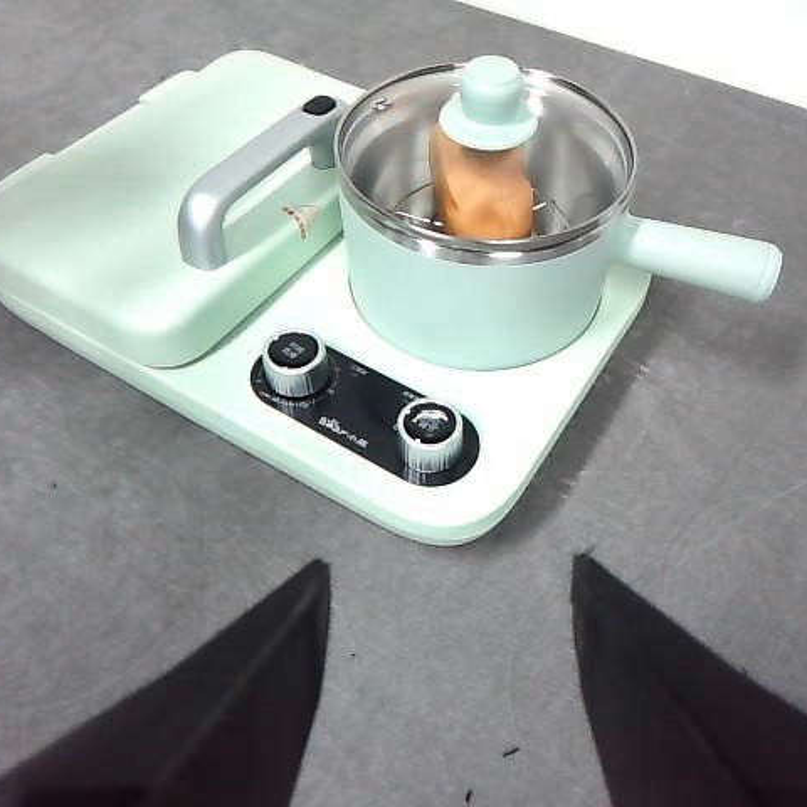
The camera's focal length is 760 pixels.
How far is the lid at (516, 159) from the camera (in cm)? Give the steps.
Physical size ≈ 15.4 cm
Edges: (337, 159), (634, 159)
Apparent size = 634 - 337 = 297 px
Distance from the camera = focal length * physical size / apparent size = 760 * 15.4 / 297 = 39.4 cm
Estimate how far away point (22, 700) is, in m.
0.36
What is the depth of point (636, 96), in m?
0.70
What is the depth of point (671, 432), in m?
0.47
